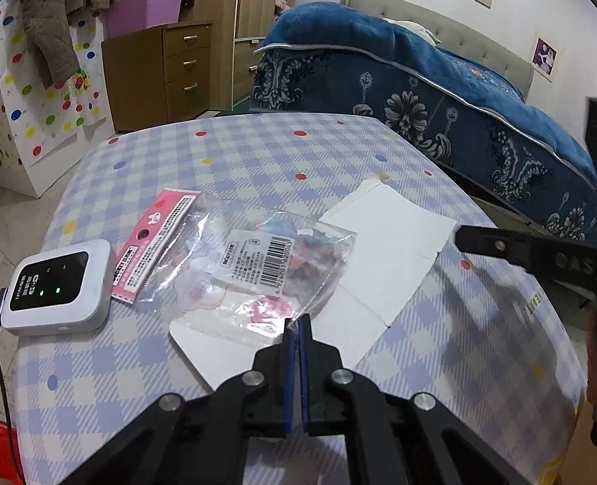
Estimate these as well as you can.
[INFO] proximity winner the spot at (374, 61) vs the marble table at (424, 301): not in view
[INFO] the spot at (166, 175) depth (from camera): 20.9 cm
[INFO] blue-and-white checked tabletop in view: 1
